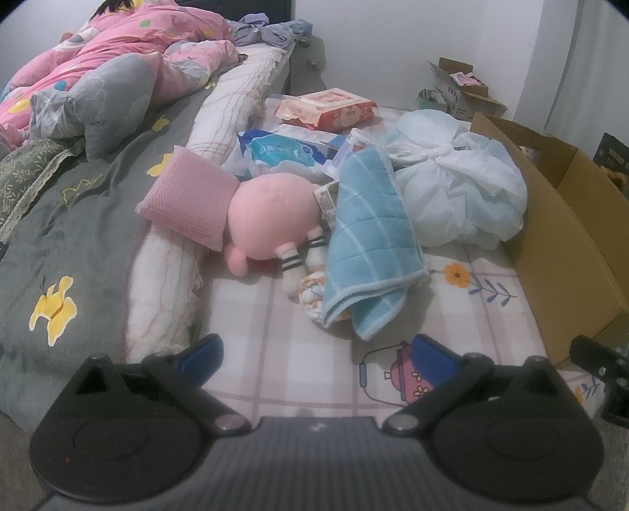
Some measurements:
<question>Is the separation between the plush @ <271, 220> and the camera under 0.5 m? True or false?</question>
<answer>True.</answer>
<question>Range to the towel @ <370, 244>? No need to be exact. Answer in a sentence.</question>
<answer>Its depth is about 0.22 m.</answer>
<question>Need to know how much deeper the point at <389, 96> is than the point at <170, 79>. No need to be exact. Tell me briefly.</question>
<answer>Something like 1.28 m.</answer>
